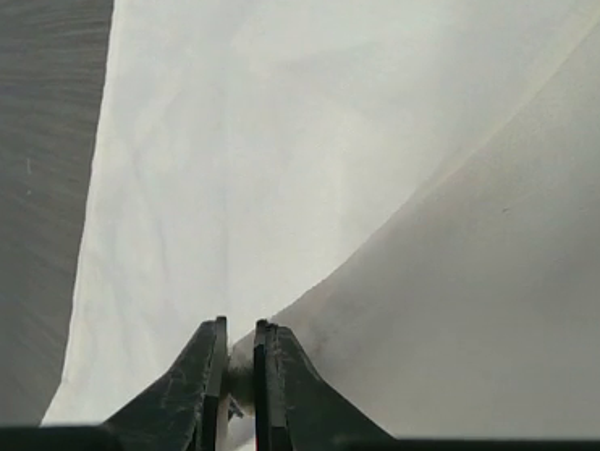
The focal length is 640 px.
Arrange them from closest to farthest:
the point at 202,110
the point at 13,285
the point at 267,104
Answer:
the point at 267,104 < the point at 202,110 < the point at 13,285

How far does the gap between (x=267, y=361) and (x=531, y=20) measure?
0.357 ft

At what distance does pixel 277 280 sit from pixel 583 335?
113 mm

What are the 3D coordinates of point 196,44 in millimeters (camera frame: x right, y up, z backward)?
(-44, 75, -267)

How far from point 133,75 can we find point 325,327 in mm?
171

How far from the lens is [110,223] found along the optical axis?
0.335m

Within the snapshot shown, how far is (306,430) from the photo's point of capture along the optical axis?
81mm

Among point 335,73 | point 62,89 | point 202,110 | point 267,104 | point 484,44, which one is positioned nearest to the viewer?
point 484,44

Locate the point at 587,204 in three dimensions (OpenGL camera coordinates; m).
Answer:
(0.067, 0.005, -0.151)

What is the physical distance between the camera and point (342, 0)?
207mm

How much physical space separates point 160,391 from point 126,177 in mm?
237

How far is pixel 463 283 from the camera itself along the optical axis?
17.7 centimetres

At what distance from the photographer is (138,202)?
0.311 metres

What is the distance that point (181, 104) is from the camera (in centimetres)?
27.7

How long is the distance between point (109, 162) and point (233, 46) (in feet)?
0.385

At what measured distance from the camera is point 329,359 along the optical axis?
0.207 metres

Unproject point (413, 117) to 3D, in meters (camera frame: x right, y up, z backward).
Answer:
(0.033, 0.031, -0.189)

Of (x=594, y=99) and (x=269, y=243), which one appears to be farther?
(x=269, y=243)

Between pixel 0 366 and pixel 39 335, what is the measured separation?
0.104 meters

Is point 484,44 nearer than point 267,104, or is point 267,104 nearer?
point 484,44

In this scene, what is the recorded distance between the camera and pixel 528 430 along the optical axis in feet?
0.546

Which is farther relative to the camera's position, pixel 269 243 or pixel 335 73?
pixel 269 243

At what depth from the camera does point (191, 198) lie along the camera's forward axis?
277mm
